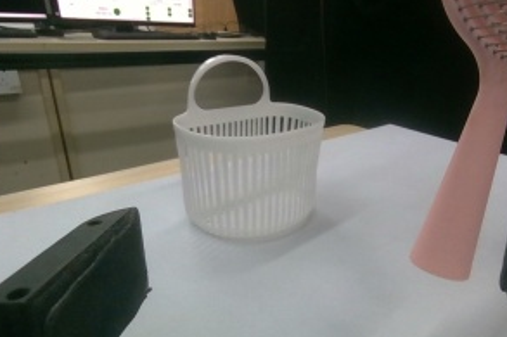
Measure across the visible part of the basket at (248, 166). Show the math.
Physical span ≈ 12.0 cm
Edge pixels: (175, 141), (317, 156)
Span in the image = √((317 - 175)² + (156 - 141)²) = 143 px
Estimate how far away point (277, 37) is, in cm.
137.7
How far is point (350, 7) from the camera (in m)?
1.318
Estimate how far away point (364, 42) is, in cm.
128.9
